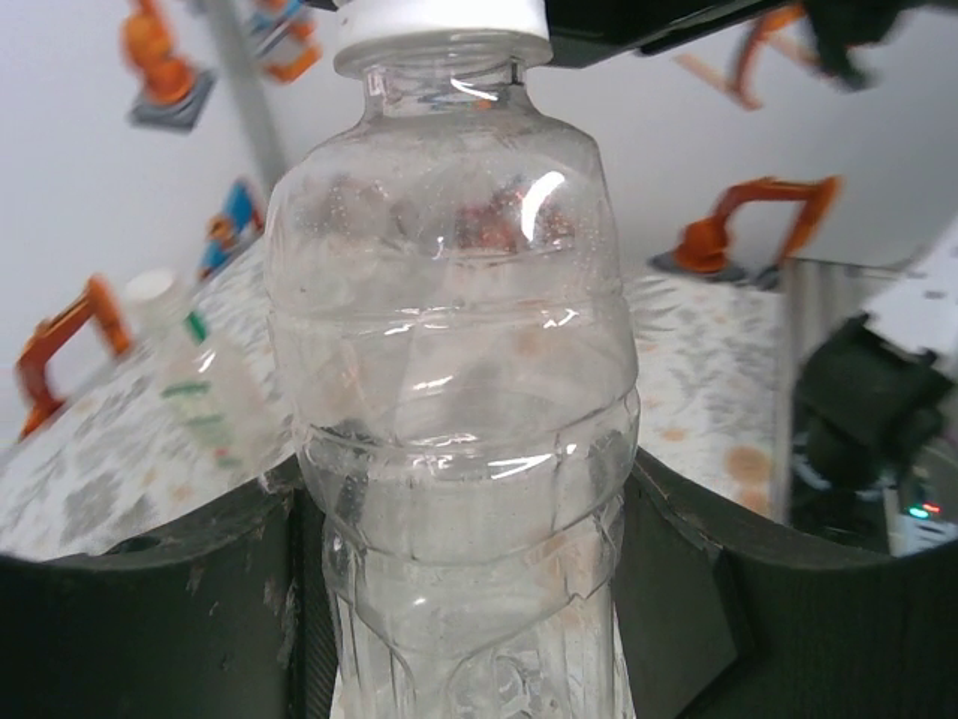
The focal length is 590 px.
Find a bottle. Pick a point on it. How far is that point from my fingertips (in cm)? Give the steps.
Where the fingertips would meet: at (478, 434), depth ~ 14.9 cm
Bottle: at (207, 388), depth ~ 47.7 cm
Forward = object depth - fingertip depth = 47.7 - 14.9 = 32.8 cm
Right of the fingertips ~ -21.8 cm
Down from the fingertips ~ 0.4 cm
Distance = sqrt(forward**2 + right**2 + down**2) = sqrt(32.8**2 + (-21.8)**2 + 0.4**2) = 39.4 cm
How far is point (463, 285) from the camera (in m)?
0.076
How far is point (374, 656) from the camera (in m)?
0.091
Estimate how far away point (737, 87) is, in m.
0.603
